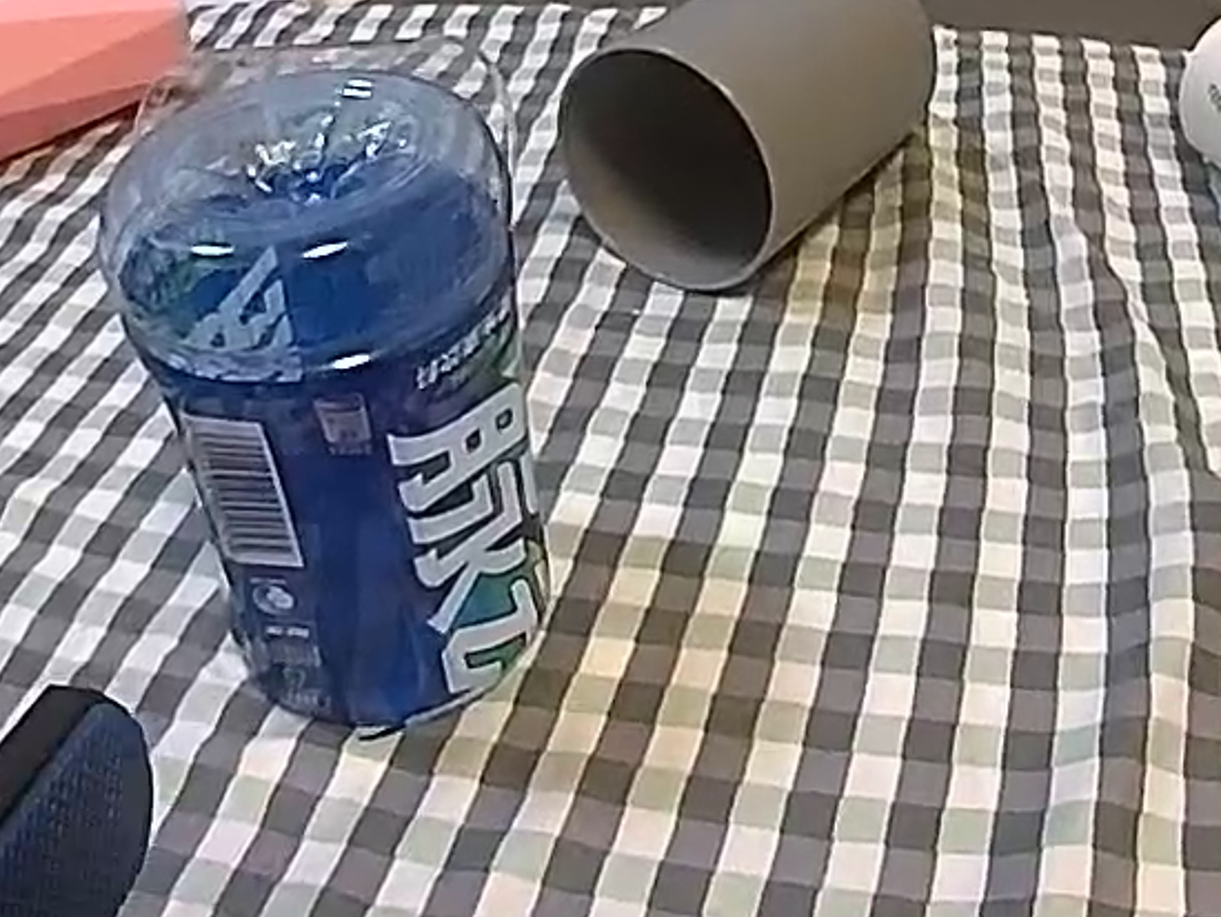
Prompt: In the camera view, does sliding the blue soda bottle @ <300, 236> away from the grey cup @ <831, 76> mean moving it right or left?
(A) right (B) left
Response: (B) left

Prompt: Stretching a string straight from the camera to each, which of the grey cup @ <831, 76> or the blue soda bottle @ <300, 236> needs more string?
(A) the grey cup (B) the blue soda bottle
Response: (A) the grey cup

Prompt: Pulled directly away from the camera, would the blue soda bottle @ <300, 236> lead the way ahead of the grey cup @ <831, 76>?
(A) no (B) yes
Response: (A) no

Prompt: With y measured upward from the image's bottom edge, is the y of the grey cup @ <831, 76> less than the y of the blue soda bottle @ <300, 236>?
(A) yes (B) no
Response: (B) no

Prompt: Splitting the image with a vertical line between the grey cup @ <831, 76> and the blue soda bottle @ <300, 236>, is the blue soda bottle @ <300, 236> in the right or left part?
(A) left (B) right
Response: (A) left

